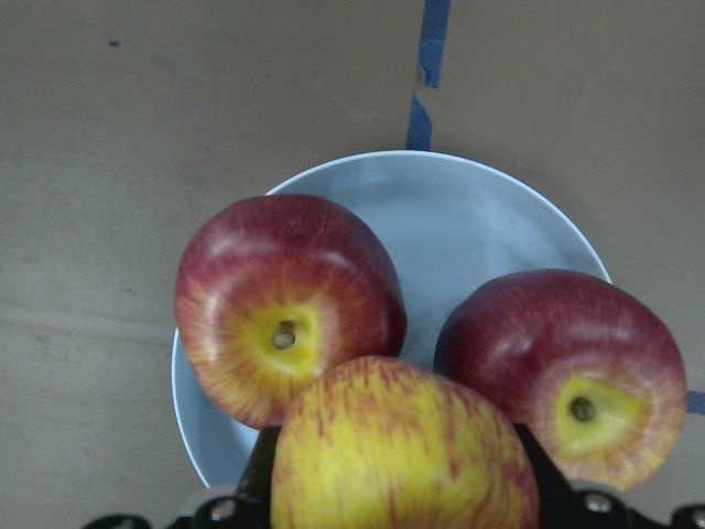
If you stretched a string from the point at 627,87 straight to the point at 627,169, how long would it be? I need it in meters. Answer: That's roughly 0.032 m.
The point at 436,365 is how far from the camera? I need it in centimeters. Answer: 18.4 cm from the camera.
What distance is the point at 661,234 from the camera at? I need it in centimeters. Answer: Its depth is about 21.4 cm.
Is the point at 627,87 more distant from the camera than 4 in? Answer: Yes
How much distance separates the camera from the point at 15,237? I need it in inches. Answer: It's roughly 8.5 in from the lens.
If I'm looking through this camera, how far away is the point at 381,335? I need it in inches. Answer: About 5.9 in.
